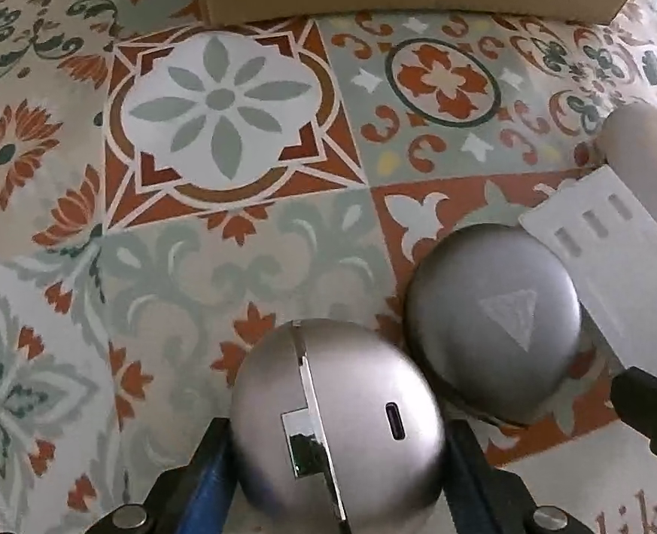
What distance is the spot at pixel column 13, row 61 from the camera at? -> 17.2cm
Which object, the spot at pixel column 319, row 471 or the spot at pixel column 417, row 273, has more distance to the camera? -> the spot at pixel column 417, row 273
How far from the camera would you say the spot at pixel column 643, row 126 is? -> 14.8cm
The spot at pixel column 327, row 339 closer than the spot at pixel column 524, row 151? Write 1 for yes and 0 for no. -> 1
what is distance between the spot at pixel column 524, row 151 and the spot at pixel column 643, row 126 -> 5.3cm
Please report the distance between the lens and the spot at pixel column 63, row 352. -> 12.7cm
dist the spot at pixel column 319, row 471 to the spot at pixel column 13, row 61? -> 22.6cm
